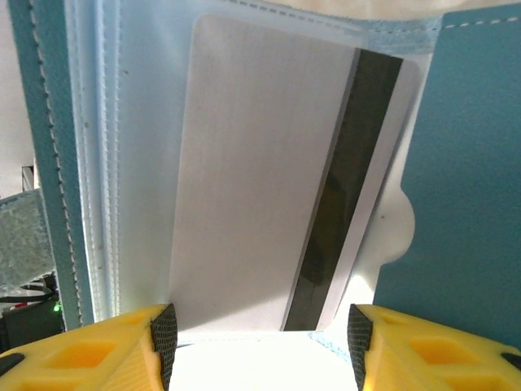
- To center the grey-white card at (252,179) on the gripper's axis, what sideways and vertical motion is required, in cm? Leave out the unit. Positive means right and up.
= (-0.3, 4.2)
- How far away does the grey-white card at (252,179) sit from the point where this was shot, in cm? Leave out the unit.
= 8.1
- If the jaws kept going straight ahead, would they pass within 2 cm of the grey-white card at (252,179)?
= No.
